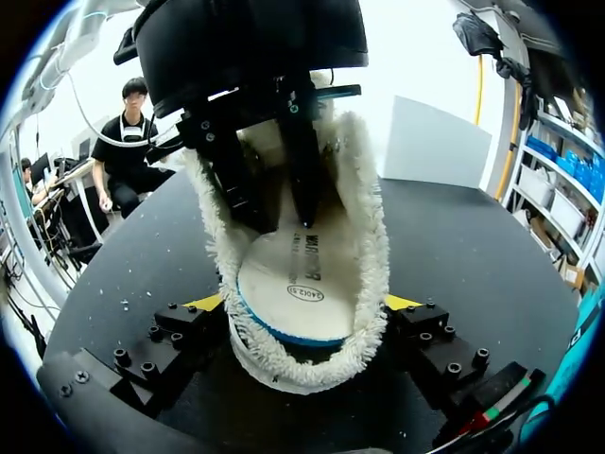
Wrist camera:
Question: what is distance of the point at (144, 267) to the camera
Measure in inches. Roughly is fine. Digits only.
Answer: 5

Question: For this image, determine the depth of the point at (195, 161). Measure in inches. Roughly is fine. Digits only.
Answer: 4

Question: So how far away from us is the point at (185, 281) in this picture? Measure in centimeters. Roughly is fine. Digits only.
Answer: 12

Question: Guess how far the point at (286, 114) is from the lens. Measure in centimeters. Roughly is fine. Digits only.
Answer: 9

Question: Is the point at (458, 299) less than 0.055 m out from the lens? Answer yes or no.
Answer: No.

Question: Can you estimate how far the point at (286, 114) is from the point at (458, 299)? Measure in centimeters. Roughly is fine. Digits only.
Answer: 18

